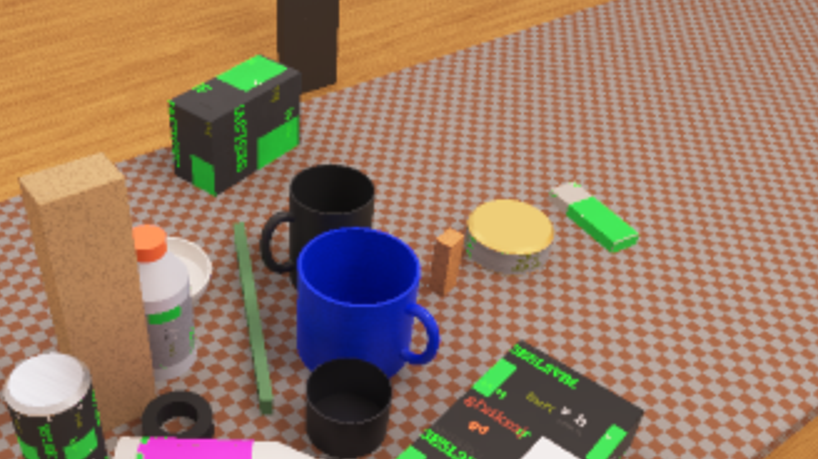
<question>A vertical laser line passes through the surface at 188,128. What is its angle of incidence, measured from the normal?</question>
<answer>89°.</answer>
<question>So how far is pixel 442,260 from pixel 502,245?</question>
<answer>2.8 inches.</answer>
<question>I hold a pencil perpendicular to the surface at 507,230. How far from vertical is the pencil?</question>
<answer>0°.</answer>
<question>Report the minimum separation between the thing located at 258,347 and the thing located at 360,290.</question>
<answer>1.2 inches.</answer>
